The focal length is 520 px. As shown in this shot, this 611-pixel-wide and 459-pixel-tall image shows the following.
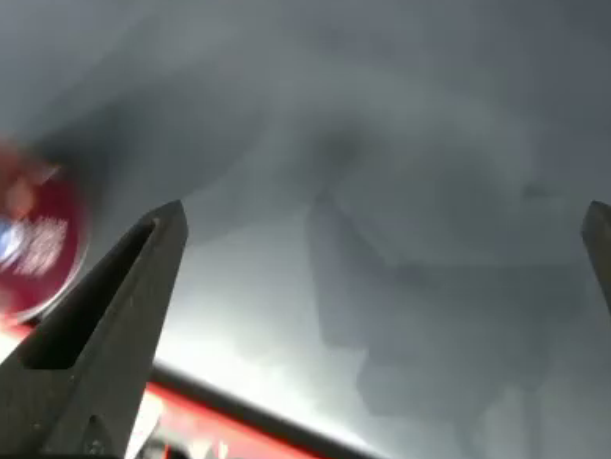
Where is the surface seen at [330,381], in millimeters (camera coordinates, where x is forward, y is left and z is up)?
(181, -9, -54)

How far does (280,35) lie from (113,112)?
0.074m

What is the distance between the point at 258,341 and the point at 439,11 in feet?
0.470

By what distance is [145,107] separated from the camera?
21.3 cm

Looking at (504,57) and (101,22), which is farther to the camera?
(101,22)

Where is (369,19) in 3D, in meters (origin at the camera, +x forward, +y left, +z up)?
(0.203, -0.026, 0.082)

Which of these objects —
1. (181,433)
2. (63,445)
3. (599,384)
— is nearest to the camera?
(63,445)

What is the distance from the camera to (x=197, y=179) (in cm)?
20.3

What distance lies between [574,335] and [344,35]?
0.458ft

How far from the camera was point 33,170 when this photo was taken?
0.203 m

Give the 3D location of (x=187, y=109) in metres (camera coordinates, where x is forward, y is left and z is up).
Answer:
(0.209, 0.046, 0.047)

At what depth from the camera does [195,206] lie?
0.201 meters

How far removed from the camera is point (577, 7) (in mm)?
190

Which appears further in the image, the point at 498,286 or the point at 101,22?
the point at 101,22

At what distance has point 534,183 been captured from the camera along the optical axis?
181mm

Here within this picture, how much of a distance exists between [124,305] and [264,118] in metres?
0.125

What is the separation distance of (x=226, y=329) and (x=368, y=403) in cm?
5.7

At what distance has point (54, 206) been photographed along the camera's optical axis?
0.668ft

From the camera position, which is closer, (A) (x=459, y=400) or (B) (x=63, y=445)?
(B) (x=63, y=445)

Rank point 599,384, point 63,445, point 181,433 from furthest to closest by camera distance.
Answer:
point 181,433 > point 599,384 > point 63,445

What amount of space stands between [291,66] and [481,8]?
7.7 cm

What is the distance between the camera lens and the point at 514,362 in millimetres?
171

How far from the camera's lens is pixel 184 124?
0.681 feet
